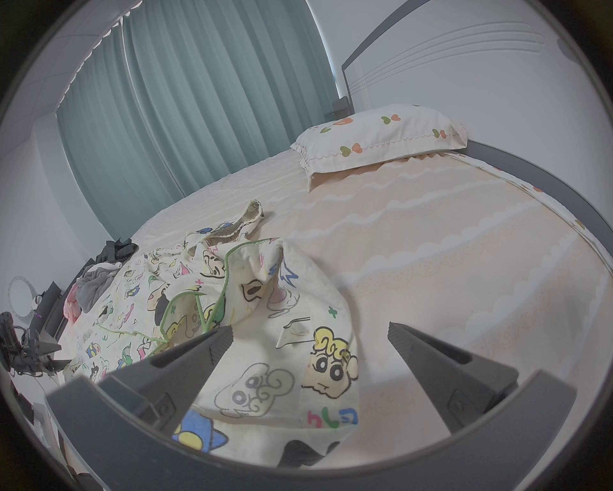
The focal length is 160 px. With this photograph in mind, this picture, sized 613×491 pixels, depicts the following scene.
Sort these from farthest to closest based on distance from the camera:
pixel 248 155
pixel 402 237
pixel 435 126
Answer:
pixel 248 155
pixel 435 126
pixel 402 237

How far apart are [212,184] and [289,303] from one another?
3.942 ft

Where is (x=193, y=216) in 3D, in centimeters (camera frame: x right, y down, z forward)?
(-37.6, -9.7, 47.9)

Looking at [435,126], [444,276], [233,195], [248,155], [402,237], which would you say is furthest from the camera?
[248,155]

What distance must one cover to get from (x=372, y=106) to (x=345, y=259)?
874 millimetres

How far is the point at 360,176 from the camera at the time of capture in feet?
0.928

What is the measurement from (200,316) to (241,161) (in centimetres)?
148.5

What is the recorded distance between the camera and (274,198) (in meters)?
0.328

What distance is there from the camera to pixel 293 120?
3.833ft

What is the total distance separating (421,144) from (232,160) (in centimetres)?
142.3

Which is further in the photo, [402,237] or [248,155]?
[248,155]

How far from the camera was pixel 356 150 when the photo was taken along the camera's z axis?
11.29 inches

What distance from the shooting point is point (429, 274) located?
11.1 centimetres

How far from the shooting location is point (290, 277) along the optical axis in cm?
10.6

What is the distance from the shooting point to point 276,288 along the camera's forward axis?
14.2 cm

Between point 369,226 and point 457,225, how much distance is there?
0.096 meters

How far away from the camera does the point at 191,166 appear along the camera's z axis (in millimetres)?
1225

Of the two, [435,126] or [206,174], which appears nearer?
[435,126]

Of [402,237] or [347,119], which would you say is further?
[347,119]

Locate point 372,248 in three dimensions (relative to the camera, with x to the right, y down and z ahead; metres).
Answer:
(0.063, 0.002, 0.150)

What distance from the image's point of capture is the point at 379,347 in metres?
0.087

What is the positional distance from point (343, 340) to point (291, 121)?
153.7 cm

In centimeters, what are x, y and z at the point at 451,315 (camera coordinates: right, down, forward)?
(9.8, 4.6, 8.4)
